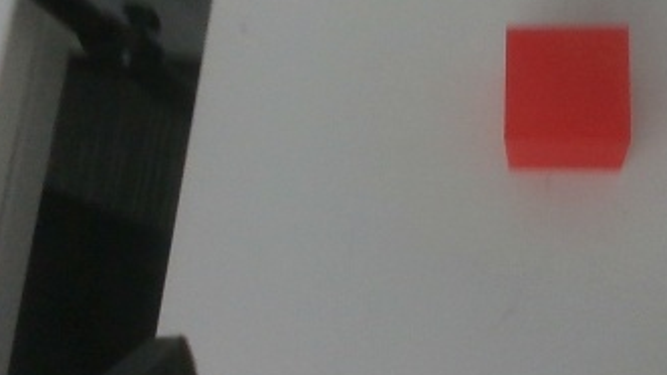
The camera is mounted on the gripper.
Would you say the surface at <250, 204> sits under 600mm away from the camera?
Answer:
Yes.
Guess how far the red cube located at <571, 97> is from the lens.
Answer:
344mm.
quick q: the surface at <492, 196> farther from cam than the surface at <1, 93>?
Answer:
No.
Say how far the red cube located at <571, 97> is from the surface at <418, 242>.
Answer:
98mm.
Let me know the depth of the surface at <301, 188>.
Answer:
420mm.
Give me the range from the camera to the surface at <418, 242>.
Answer:
400mm.
Which of the two, the surface at <591, 83> or the surface at <641, 51>, is further from the camera?
Answer:
The surface at <641, 51>.
